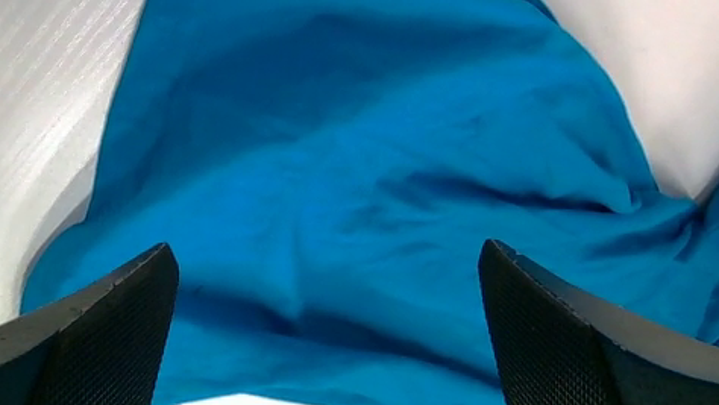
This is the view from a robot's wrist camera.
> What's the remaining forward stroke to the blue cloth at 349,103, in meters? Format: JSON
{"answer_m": 0.089}
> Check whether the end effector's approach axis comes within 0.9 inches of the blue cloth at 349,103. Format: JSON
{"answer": false}
